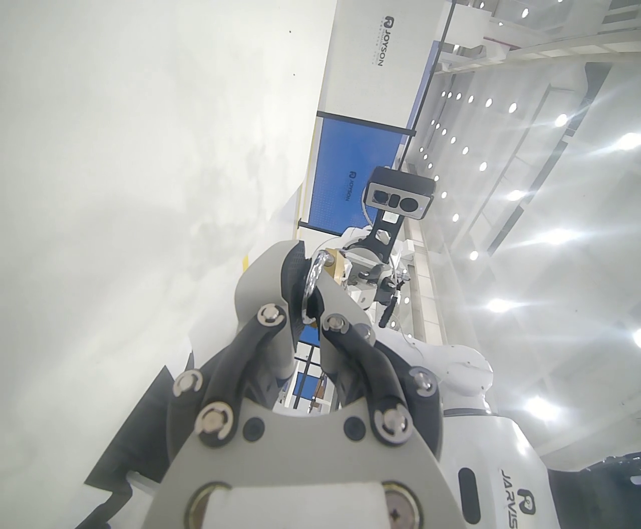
Which is closer: the spot at pixel (393, 15), the steel shackle @ (311, 278)?
[A] the steel shackle @ (311, 278)
[B] the spot at pixel (393, 15)
-> A
At what distance from the camera does the spot at pixel (105, 406) appear?
[A] 10.2 centimetres
[B] 15.9 centimetres
-> B
I'm wondering how far the steel shackle @ (311, 278) is from the spot at pixel (521, 500).
[A] 47.9 centimetres
[B] 22.8 centimetres
-> A
